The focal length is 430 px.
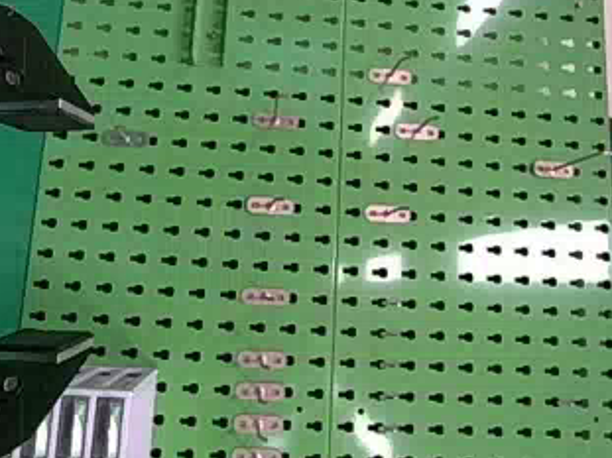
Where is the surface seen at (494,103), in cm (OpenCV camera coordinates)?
(32.5, -21.8, 75.8)

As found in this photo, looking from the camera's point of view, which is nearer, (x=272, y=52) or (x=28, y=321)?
(x=28, y=321)

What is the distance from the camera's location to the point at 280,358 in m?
0.65

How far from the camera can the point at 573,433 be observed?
28.12 inches

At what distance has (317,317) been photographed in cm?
67.0

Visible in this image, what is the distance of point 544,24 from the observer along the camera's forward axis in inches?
31.33

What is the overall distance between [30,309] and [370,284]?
529mm

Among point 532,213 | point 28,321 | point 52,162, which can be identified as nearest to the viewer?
point 28,321

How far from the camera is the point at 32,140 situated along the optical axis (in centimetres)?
62.1

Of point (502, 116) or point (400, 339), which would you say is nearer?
point (400, 339)

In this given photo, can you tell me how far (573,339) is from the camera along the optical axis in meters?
0.73

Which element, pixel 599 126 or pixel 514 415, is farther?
pixel 599 126

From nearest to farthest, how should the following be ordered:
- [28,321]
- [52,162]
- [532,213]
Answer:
1. [28,321]
2. [52,162]
3. [532,213]

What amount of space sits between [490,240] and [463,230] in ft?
0.16

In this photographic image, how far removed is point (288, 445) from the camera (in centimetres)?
64.0

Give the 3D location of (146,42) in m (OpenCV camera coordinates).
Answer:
(-0.269, -0.315, 0.694)

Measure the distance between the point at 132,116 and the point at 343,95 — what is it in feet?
1.16

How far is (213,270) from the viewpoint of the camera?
2.160 ft

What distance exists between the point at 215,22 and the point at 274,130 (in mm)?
217

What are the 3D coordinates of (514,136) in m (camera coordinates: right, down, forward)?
(0.351, -0.157, 0.743)

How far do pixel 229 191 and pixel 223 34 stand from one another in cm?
27.2

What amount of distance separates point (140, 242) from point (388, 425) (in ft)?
1.57

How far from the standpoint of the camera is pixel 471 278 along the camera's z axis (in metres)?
0.73
